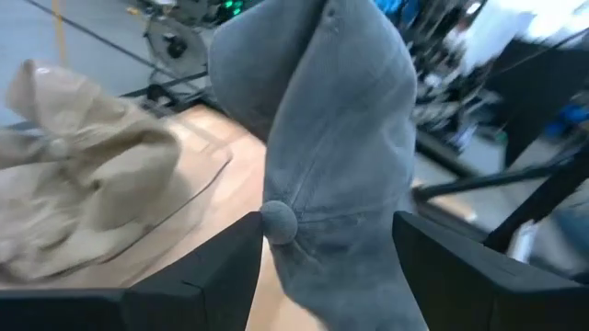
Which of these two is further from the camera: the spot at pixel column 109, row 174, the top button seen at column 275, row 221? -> The spot at pixel column 109, row 174.
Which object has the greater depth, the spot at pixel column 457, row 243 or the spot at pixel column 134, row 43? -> The spot at pixel column 134, row 43.
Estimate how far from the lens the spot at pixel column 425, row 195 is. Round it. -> 64 centimeters.
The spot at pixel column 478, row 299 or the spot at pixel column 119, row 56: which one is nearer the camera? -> The spot at pixel column 478, row 299.
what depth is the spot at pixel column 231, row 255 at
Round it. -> 7 centimeters.
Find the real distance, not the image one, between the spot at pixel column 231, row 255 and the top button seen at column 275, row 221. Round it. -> 4 centimeters.
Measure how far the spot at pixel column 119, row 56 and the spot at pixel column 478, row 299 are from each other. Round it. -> 320 centimeters.
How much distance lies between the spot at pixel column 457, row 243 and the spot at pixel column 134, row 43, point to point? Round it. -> 355 centimeters.
